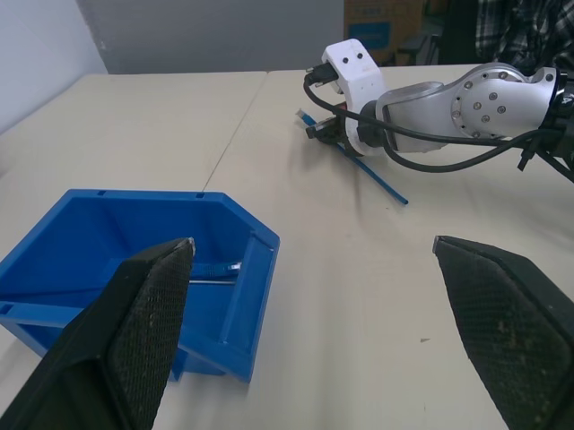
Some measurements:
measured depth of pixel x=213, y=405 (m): 0.244
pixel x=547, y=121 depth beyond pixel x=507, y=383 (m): 0.205
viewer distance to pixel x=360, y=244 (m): 0.350
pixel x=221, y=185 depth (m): 0.435
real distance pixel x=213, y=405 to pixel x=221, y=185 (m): 0.257
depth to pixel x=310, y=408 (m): 0.240
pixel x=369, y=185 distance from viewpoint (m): 0.408
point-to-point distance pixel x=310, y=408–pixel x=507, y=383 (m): 0.198
